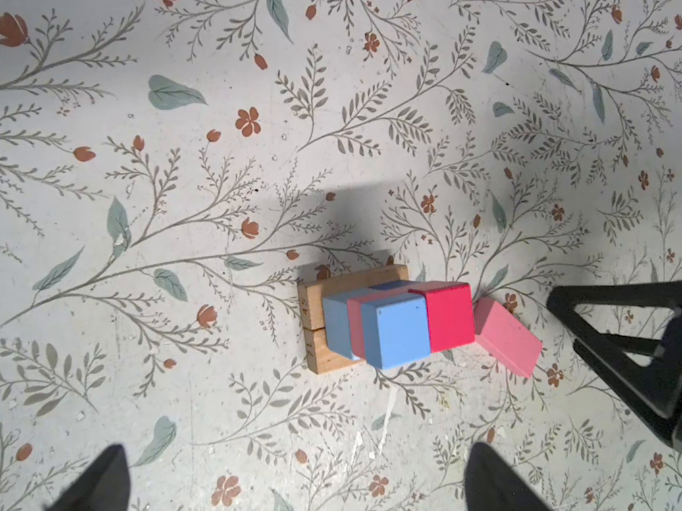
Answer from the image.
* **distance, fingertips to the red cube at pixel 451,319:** 15.9 centimetres
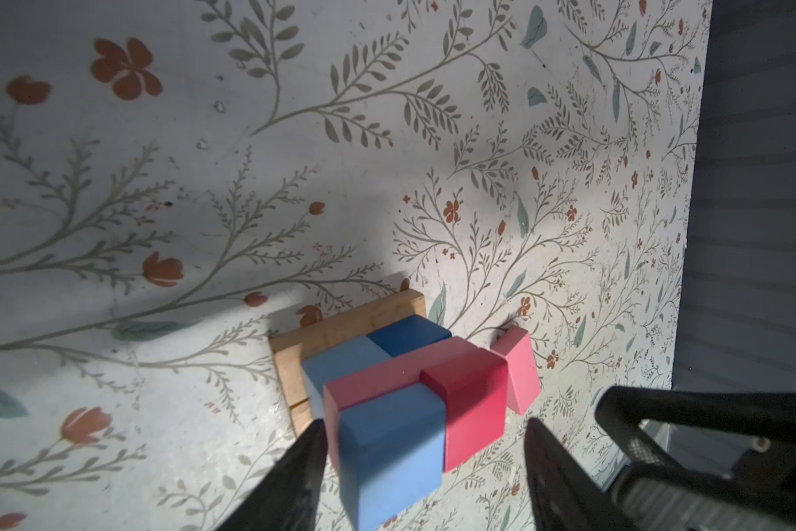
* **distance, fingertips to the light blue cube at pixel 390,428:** 1.5 centimetres
